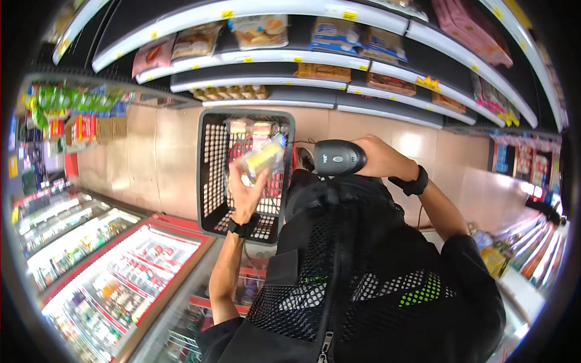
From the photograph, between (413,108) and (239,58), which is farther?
(413,108)

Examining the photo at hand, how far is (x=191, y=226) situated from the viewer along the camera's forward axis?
1356 millimetres

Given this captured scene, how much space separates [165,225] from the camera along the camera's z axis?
1.284 meters

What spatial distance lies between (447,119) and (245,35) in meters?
1.608

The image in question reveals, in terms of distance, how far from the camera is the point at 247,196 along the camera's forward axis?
1.263ft

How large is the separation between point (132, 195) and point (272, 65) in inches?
79.45

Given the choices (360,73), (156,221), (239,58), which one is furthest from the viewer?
(156,221)

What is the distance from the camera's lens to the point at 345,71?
675mm

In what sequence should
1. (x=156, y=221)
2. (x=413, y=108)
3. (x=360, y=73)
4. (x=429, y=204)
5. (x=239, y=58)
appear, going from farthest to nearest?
(x=156, y=221)
(x=413, y=108)
(x=360, y=73)
(x=239, y=58)
(x=429, y=204)

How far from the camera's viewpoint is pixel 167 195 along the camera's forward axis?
1454mm

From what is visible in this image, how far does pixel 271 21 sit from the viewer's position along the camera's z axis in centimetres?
33.2

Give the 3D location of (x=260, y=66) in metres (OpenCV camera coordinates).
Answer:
(-0.130, -0.452, 0.675)

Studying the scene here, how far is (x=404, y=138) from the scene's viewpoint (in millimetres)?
1350

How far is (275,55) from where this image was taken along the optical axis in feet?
1.547

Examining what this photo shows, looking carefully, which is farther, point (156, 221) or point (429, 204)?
point (156, 221)

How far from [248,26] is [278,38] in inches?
3.95

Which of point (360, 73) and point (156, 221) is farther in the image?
point (156, 221)

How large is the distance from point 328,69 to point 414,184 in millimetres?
579

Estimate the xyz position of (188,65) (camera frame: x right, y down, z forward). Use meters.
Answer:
(-0.358, -0.380, 0.491)

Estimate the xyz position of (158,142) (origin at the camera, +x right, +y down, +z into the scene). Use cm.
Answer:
(-124.3, -29.8, 138.3)

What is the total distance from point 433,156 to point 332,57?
1.485m

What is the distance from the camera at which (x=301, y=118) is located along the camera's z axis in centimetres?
128.8

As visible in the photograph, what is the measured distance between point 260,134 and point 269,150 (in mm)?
441
